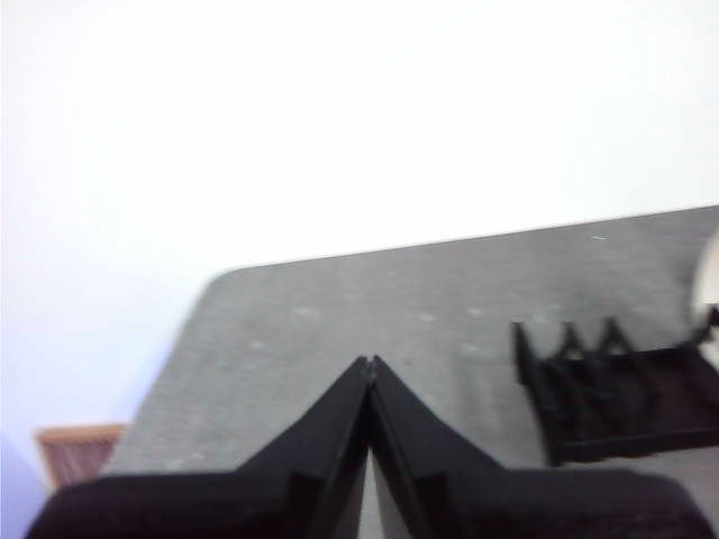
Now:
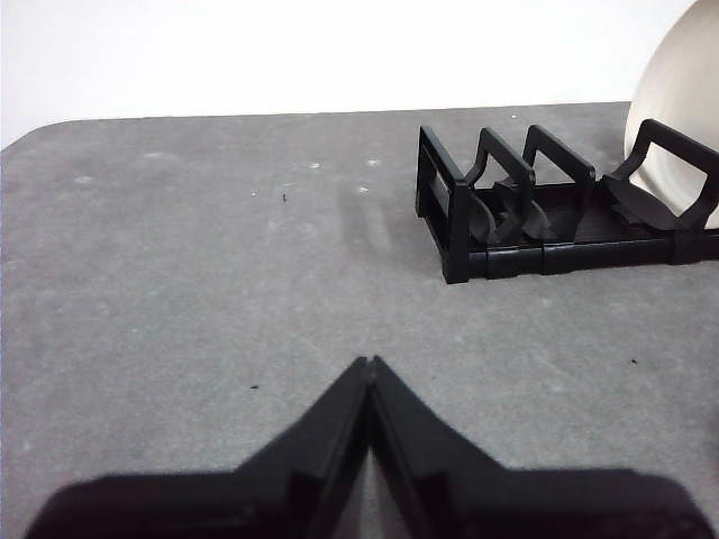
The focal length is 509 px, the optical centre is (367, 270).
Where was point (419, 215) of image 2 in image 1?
[520, 382]
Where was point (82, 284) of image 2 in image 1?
hidden
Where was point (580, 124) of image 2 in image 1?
[668, 246]
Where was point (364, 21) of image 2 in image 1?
[459, 173]
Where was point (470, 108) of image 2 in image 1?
[560, 228]
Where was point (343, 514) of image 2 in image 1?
on the gripper
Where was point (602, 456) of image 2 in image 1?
out of view
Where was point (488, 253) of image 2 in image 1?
[578, 445]
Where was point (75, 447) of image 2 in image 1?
out of view
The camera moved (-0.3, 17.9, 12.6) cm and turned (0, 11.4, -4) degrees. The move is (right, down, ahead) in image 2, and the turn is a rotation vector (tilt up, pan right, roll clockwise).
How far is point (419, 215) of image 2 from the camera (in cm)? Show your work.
Same point in image 1: (520, 382)
Lens distortion: small
With the camera's turn undone = (520, 382) rotated by (0, -11.4, 4) degrees = (407, 384)
Disparity in y = 384 - 215 = 169 px
Pixels from centre = 384 - 270 = 114 px
Depth = (focal length × move down - pixels from centre × move ahead) / disparity = (509 × 17.9 - 114 × 12.6) / 169 = (9111.1 - 1436.4) / 169 = 7674.7 / 169 = 45.4 cm
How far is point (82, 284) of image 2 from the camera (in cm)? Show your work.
Same point in image 1: hidden, so can't triangulate
Estimated depth ≈ 36.6 cm
